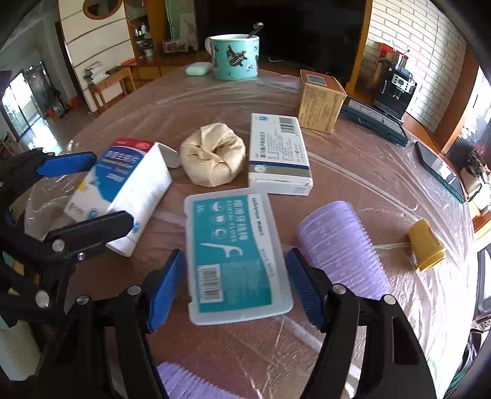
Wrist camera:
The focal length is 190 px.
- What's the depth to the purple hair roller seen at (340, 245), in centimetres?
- Its depth is about 9.6 cm.
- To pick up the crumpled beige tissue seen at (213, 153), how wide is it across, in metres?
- Roughly 0.053 m.
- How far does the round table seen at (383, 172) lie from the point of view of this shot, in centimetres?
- It's roughly 16.4 cm from the lens.
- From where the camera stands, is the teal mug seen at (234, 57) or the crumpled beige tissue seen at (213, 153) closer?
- The crumpled beige tissue is closest.
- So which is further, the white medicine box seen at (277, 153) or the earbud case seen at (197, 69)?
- The earbud case lies farther out.
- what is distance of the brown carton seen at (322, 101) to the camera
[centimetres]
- That's 16.4 cm.
